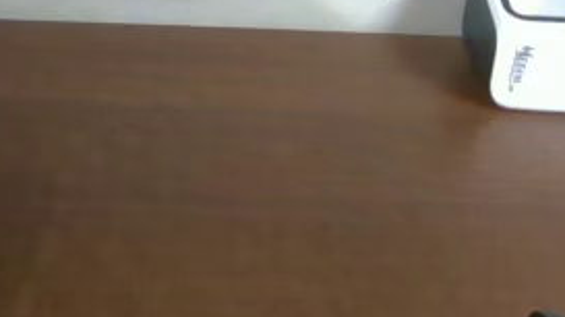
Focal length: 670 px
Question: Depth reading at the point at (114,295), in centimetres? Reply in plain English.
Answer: Maybe 32.9 centimetres.

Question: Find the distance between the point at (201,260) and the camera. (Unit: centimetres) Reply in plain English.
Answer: The point at (201,260) sits about 35.6 centimetres away.

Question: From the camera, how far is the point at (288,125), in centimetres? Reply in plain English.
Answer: Roughly 47.6 centimetres.

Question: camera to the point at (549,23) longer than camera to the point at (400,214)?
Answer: Yes.

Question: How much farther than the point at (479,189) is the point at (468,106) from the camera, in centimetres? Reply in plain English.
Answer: My estimate is 8.9 centimetres.

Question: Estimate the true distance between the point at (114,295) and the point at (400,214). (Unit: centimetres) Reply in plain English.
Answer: ~17.2 centimetres

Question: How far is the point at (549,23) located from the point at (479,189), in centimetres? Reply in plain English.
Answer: Somewhere around 15.2 centimetres.

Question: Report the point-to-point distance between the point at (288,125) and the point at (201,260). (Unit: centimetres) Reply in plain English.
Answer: About 15.0 centimetres.

